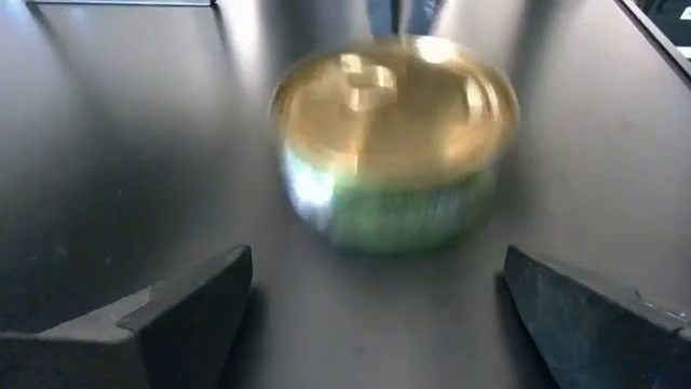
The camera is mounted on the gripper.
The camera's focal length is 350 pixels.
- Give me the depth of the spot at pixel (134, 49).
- ~0.239 m.
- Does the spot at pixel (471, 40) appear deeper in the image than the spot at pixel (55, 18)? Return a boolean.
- False
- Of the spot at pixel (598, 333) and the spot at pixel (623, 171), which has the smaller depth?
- The spot at pixel (598, 333).
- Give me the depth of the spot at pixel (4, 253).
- ~0.124 m.
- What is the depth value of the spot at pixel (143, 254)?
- ~0.122 m.
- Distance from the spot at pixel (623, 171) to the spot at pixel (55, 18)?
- ~0.404 m.
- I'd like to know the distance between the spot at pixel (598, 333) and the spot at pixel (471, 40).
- ~0.204 m.
